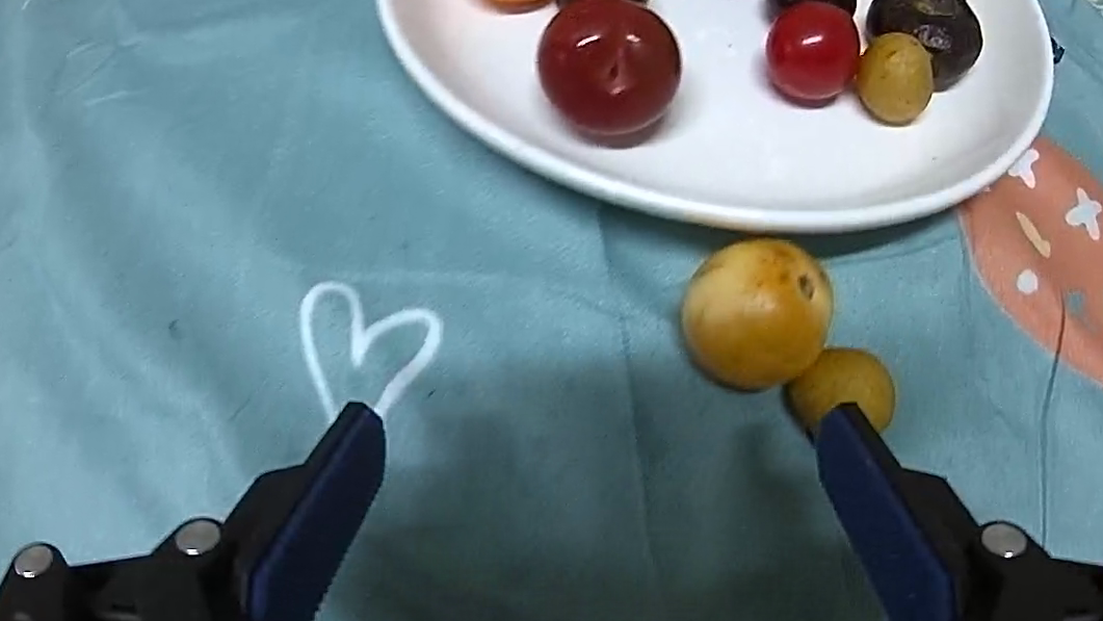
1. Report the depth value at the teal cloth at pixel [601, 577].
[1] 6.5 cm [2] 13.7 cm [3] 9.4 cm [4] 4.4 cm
2
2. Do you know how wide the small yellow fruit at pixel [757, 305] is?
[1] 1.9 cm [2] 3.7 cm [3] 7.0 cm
2
